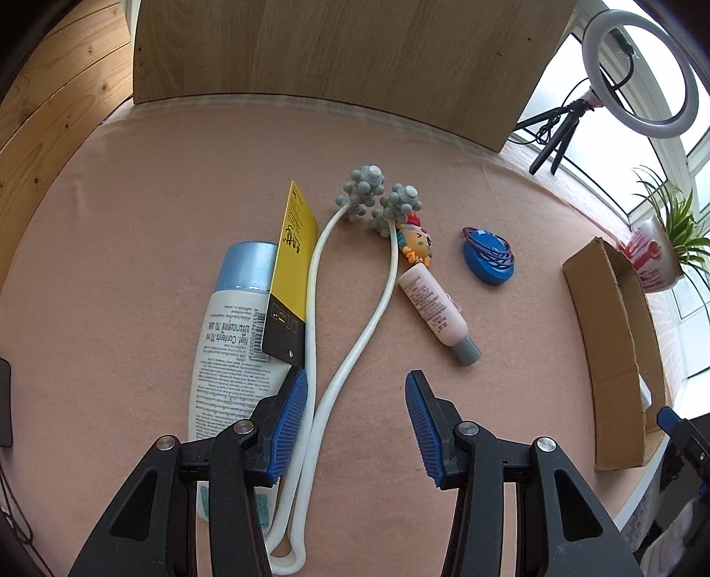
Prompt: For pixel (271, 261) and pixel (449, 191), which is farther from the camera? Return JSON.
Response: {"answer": "pixel (449, 191)"}

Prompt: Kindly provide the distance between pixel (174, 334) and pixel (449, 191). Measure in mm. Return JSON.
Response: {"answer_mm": 257}

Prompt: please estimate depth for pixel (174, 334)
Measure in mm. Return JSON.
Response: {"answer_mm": 124}

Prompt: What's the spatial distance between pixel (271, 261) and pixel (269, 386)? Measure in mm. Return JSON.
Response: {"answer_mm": 59}

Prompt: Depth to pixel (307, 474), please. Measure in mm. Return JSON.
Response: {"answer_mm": 108}

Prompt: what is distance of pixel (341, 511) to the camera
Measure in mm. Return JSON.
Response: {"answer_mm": 112}

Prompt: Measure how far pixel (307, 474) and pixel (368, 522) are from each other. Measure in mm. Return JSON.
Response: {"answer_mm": 48}

